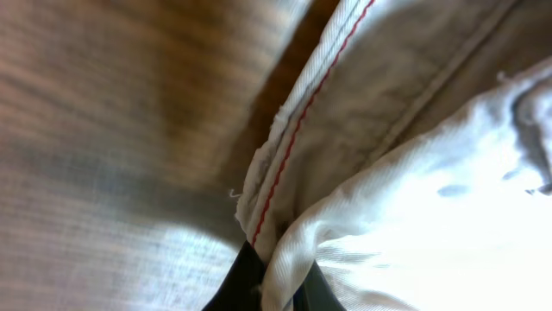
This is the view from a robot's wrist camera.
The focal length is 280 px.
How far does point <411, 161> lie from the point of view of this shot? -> Somewhere near 0.085 metres.
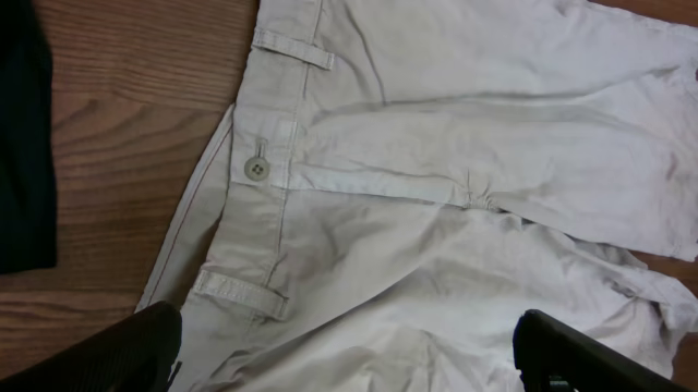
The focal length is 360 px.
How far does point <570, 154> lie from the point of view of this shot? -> Somewhere near 0.351 metres.
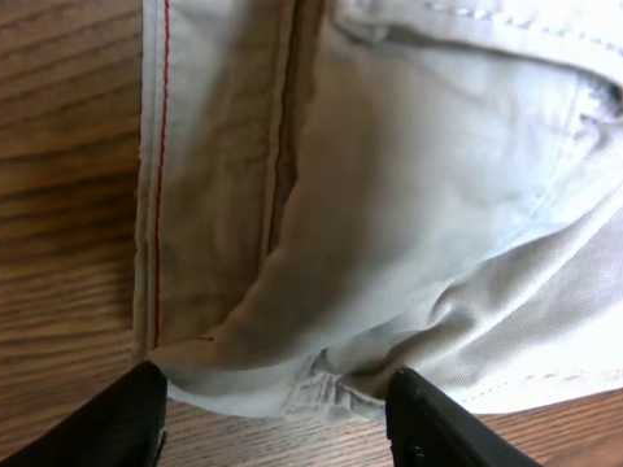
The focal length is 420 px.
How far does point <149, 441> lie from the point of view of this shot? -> Somewhere near 0.084 metres.
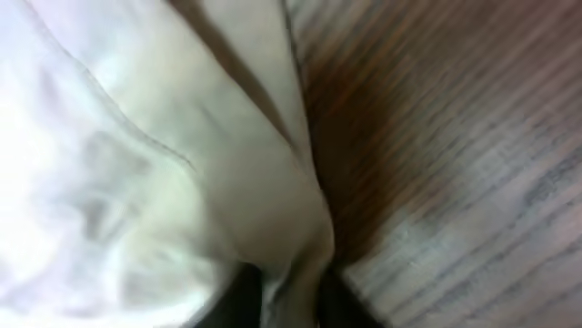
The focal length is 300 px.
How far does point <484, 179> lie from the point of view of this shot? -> Somewhere near 0.077 metres.
